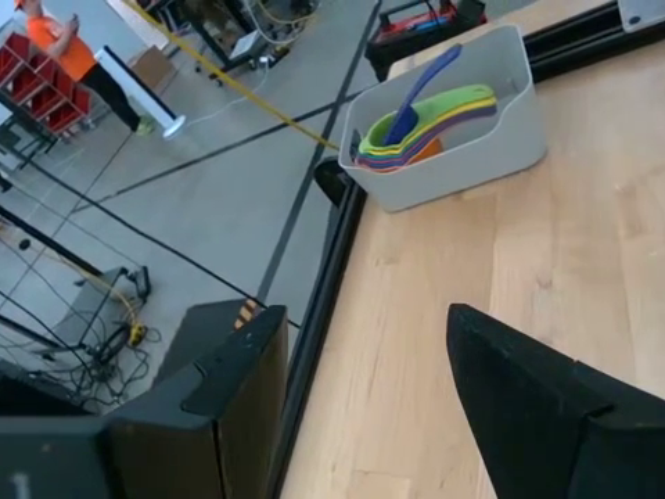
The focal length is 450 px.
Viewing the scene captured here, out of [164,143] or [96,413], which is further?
[164,143]

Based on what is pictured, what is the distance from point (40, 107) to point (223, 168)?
13.506 feet

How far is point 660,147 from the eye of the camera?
0.361 m

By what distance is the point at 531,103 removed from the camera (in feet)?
1.269

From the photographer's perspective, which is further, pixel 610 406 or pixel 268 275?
pixel 268 275

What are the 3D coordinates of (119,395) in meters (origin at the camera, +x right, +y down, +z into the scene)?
(-1.011, 0.695, 2.104)

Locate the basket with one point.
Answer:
(470, 132)

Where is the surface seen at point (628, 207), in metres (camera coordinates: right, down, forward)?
(0.228, -0.033, 0.345)

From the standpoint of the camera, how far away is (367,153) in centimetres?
46.4

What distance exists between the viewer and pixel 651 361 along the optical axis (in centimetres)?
27.4

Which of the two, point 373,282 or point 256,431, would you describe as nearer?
point 256,431

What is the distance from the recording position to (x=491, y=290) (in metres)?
0.369

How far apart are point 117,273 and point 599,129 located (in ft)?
9.214

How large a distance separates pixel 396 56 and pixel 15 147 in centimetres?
542.1

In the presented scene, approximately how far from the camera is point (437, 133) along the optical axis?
1.458 feet

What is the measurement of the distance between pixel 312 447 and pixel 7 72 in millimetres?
6603

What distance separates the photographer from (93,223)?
3.900 metres

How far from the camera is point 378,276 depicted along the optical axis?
0.450 metres
